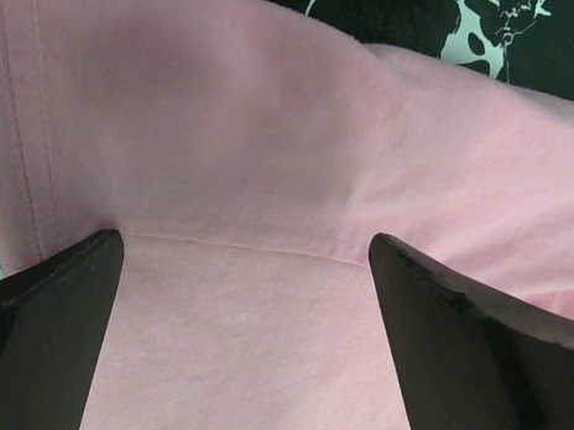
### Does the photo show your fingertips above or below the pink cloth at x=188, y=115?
below

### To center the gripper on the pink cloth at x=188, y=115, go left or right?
left

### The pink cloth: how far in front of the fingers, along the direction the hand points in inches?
0.7 inches

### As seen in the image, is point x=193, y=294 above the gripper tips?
no

